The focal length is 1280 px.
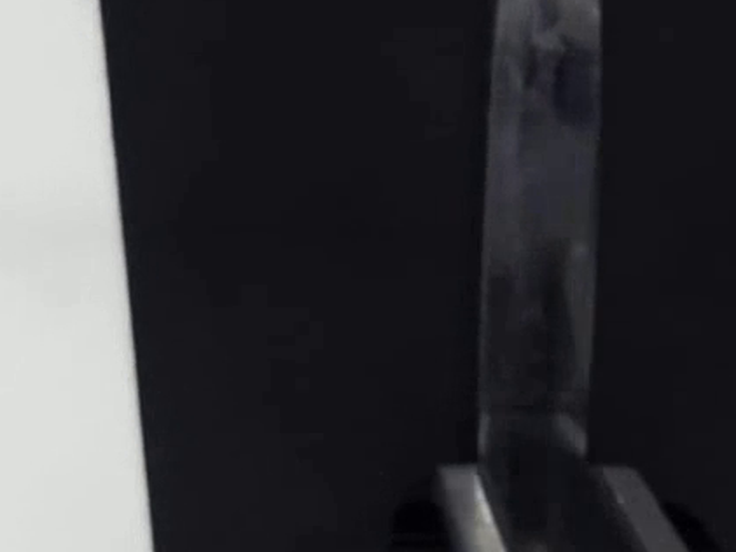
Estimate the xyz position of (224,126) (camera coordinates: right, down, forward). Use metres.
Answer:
(-0.020, -0.020, 0.178)

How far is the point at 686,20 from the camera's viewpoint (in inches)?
6.82

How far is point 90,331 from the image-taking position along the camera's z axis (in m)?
0.18

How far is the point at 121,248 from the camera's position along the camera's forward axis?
18.2 centimetres

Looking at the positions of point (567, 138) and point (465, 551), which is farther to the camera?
point (567, 138)

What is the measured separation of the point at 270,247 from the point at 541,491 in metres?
0.05

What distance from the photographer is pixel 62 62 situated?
0.587 ft

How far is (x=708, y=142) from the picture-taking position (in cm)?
17.5

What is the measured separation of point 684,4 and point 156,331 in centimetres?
8.4

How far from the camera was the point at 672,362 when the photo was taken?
17.9 centimetres

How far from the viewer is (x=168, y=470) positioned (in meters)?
0.19

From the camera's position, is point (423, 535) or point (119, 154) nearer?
point (423, 535)

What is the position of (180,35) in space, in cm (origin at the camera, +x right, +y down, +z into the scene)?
(-2.5, -3.2, 17.7)

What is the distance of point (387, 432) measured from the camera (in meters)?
0.18

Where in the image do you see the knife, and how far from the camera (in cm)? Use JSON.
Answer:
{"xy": [544, 179], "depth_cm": 17.7}

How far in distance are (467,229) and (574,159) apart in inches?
0.67
